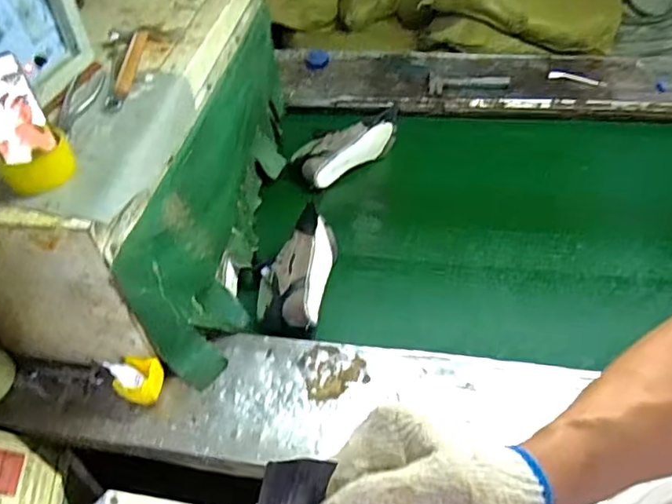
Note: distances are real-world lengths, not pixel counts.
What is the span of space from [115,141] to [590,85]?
1194 mm

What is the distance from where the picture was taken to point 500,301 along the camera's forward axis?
1126 millimetres

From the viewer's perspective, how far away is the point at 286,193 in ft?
4.394

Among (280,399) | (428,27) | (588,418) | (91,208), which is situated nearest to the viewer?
(588,418)

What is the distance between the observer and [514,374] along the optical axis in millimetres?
938

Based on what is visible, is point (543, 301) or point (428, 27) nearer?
point (543, 301)

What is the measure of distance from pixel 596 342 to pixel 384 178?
577mm

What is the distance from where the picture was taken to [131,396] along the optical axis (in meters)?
0.891

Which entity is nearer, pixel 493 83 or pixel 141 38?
pixel 141 38

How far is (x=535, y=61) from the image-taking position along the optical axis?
153.2 cm

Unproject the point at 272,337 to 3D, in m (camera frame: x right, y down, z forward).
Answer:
(-0.111, 0.149, 0.992)

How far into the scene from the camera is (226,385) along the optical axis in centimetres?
94.1

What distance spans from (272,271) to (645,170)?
100.5cm

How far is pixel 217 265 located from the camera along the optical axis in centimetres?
105.2

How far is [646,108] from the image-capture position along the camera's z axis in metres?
1.424

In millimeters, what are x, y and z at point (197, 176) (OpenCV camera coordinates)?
(-246, -133, 1008)

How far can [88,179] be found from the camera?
30.47 inches

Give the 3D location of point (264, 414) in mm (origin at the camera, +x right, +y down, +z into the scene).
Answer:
(-115, 260, 909)

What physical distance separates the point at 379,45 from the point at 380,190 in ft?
4.055

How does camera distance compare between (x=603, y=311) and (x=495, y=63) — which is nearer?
(x=603, y=311)

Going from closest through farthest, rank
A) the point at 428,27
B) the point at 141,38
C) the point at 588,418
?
the point at 588,418 < the point at 141,38 < the point at 428,27

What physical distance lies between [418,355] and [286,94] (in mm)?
869

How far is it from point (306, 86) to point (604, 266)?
0.871 metres
